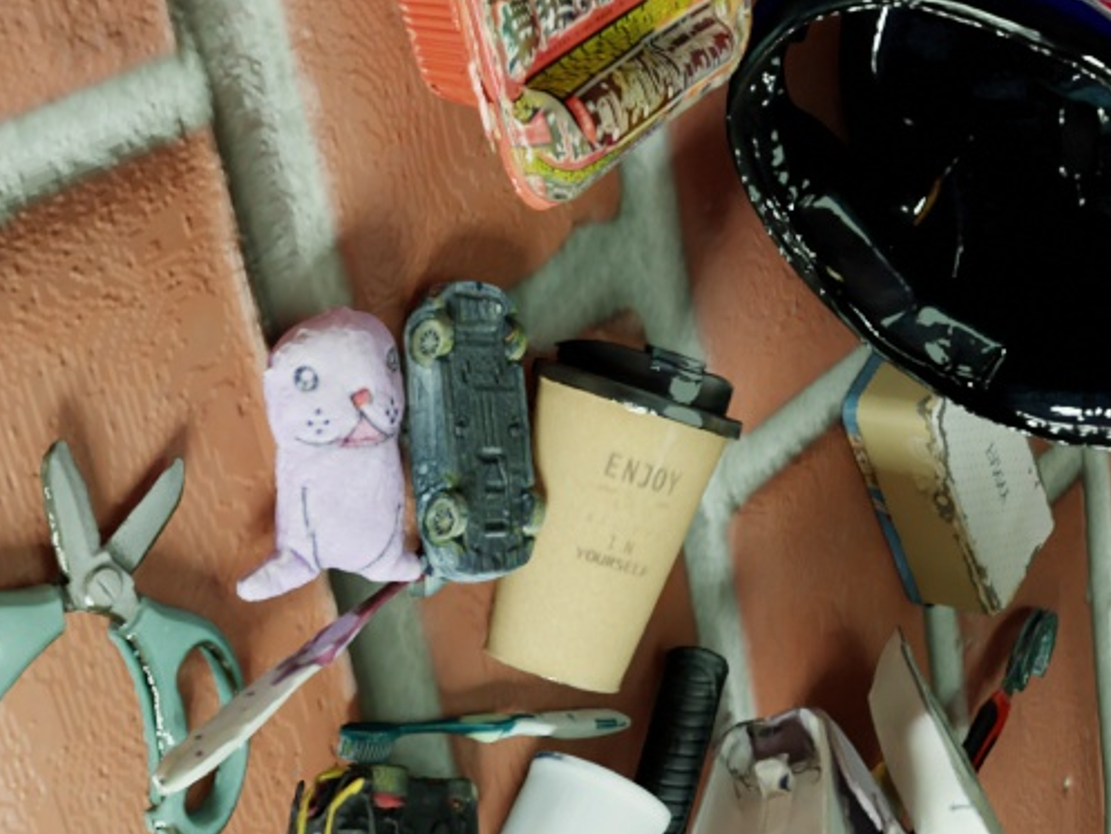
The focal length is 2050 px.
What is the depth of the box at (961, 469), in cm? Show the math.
Edges: (874, 354), (973, 613)
Real size across the line of sight ~ 15.4 cm
Size in pixels = sqrt((973 - 874)**2 + (613 - 354)**2) = 277 px
Distance from the camera = focal length * real size / size in pixels = 2050 * 15.4 / 277 = 114.0 cm
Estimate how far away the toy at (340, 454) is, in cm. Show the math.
Edges: (346, 307), (372, 582)
Real size across the line of sight ~ 10.2 cm
Size in pixels = sqrt((372 - 346)**2 + (582 - 307)**2) = 276 px
Distance from the camera = focal length * real size / size in pixels = 2050 * 10.2 / 276 = 75.8 cm
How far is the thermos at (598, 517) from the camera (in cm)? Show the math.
Edges: (649, 346), (584, 692)
Real size across the line of sight ~ 14.8 cm
Size in pixels = sqrt((649 - 584)**2 + (692 - 346)**2) = 352 px
Distance from the camera = focal length * real size / size in pixels = 2050 * 14.8 / 352 = 86.2 cm
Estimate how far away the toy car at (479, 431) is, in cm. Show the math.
Edges: (458, 281), (481, 582)
Real size across the line of sight ~ 12.1 cm
Size in pixels = sqrt((481 - 458)**2 + (582 - 281)**2) = 302 px
Distance from the camera = focal length * real size / size in pixels = 2050 * 12.1 / 302 = 82.1 cm
